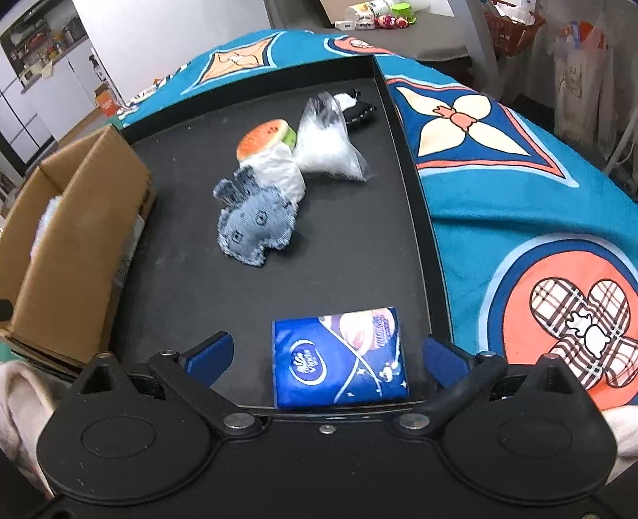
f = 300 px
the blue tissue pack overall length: 6.7 cm.
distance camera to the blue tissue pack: 14.3 cm.
